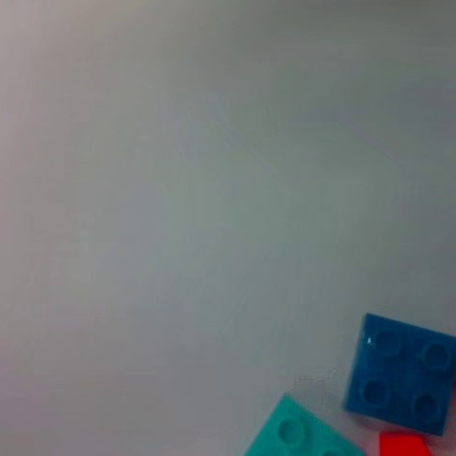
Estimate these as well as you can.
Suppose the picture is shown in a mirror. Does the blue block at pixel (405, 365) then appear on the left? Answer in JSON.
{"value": "yes"}

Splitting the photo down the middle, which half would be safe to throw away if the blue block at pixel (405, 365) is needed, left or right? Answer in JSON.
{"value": "left"}

